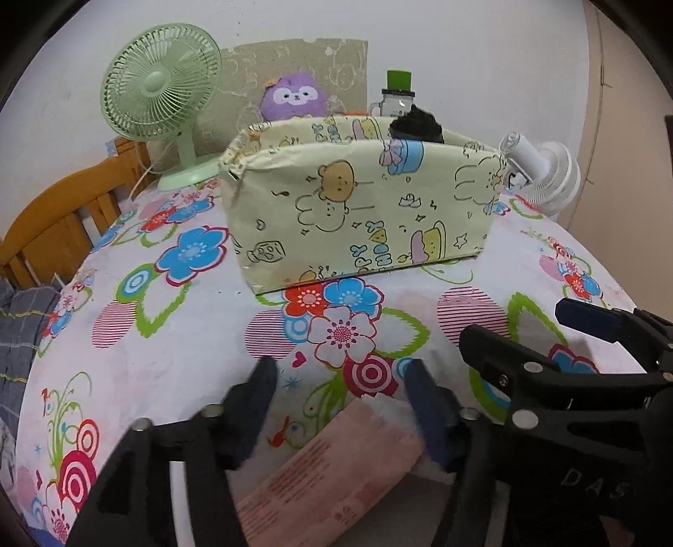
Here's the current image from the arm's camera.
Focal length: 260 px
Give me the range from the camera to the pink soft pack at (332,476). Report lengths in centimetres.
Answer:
~9.1 cm
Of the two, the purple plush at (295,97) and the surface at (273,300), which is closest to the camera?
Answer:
the surface at (273,300)
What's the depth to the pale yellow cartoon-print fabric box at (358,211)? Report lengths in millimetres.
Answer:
~147 mm
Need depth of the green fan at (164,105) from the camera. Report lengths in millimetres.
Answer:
~250 mm
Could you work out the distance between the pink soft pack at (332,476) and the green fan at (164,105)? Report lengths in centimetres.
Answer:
~48.2 cm
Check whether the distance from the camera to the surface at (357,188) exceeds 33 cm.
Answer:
no
